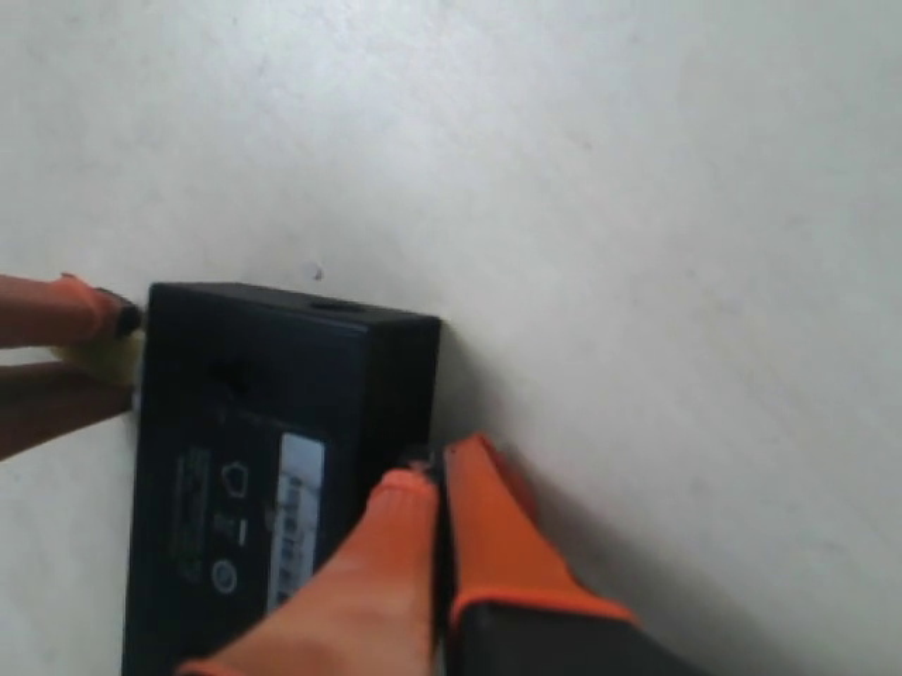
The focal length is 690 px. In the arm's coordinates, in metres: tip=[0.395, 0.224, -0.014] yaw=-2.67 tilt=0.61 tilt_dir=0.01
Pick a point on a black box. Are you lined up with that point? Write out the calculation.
Black box: pixel (283, 397)
Going straight down, the gripper lands at: (445, 491)
Offset right in the image ≈ -0.017 m
Offset up in the image ≈ 0.018 m
Image right, in the arm's axes = (cos(yaw), sin(yaw)) = (cos(-2.67), sin(-2.67)) = (-0.891, -0.454)
Image up, in the arm's axes = (-sin(yaw), cos(yaw)) = (0.454, -0.891)
Move = offset right × image right + offset up × image up = -0.017 × (-0.891, -0.454) + 0.018 × (0.454, -0.891) = (0.023, -0.008) m
Goal = tip + move = (0.395, 0.224) + (0.023, -0.008) = (0.418, 0.216) m
Length of the move = √(0.023² + (-0.008)²) = 0.024 m
Lined up (within 0.02 m)? 0.024 ≥ 0.02, so no
